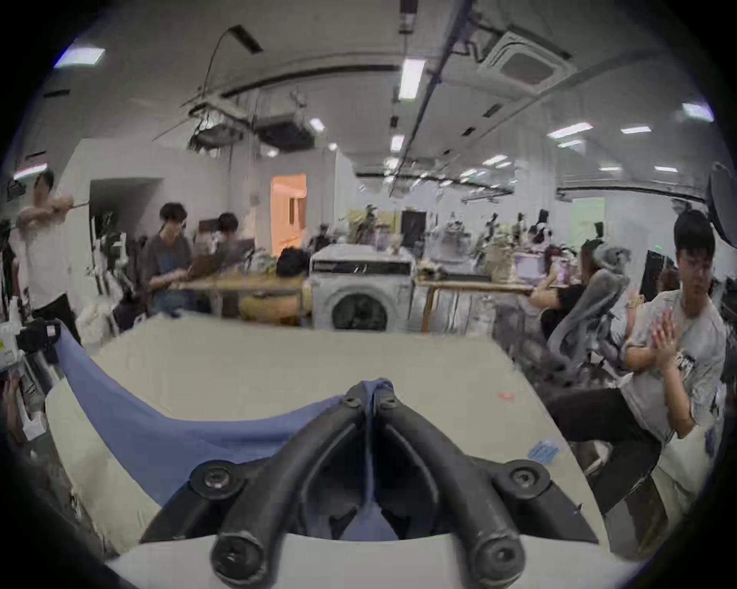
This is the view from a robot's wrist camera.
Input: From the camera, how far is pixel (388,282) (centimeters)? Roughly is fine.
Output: Around 124 centimeters.
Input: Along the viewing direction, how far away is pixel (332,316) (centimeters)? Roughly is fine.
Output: About 135 centimeters from the camera.
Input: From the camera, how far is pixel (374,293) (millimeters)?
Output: About 1270 millimeters from the camera.
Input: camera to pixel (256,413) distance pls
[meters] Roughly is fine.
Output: Somewhere near 0.52 meters.
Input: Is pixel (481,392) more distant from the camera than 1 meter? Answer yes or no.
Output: No
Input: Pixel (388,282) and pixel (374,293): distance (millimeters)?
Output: About 103 millimeters, straight-line.
